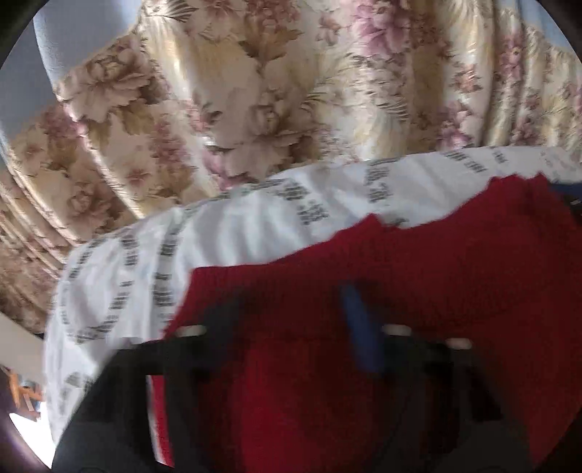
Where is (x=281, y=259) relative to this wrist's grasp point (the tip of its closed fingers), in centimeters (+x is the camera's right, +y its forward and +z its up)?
(-0.6, 1.7, 1.8)

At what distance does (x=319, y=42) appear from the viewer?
0.724 feet

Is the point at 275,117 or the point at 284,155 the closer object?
the point at 275,117

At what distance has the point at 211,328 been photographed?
0.08 meters

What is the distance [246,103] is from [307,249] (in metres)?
0.22

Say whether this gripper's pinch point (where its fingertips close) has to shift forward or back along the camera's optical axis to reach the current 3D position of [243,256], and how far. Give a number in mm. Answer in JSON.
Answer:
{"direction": "forward", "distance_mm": 38}

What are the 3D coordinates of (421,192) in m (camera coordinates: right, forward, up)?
(0.111, 0.168, 0.035)

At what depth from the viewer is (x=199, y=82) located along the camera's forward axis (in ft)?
0.64

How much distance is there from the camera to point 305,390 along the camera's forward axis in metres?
0.08

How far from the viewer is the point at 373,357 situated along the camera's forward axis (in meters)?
0.07

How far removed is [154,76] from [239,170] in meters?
0.23

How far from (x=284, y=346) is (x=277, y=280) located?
0.127 ft

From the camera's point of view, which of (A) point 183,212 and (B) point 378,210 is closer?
(B) point 378,210

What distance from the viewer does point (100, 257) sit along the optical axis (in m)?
0.21

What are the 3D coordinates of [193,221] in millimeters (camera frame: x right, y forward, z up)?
(-94, 202, 12)

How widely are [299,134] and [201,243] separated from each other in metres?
0.27

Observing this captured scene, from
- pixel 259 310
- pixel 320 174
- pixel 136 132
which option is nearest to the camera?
pixel 259 310

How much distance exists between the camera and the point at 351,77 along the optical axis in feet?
0.76

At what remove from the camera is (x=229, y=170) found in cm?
29.1

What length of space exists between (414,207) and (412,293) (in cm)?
8.1

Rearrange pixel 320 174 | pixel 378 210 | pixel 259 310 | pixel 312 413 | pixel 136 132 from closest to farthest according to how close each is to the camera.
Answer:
pixel 312 413 < pixel 259 310 < pixel 378 210 < pixel 320 174 < pixel 136 132

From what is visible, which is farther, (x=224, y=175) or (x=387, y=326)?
(x=224, y=175)

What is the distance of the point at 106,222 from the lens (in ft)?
1.32

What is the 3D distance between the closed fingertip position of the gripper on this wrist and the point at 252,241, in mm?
61

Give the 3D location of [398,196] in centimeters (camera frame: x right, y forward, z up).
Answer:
(8.8, 16.8, 3.0)

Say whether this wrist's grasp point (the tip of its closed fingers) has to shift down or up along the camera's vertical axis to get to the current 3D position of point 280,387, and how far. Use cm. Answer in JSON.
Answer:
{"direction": "down", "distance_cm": 3.5}

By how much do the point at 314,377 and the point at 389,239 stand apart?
9.2cm
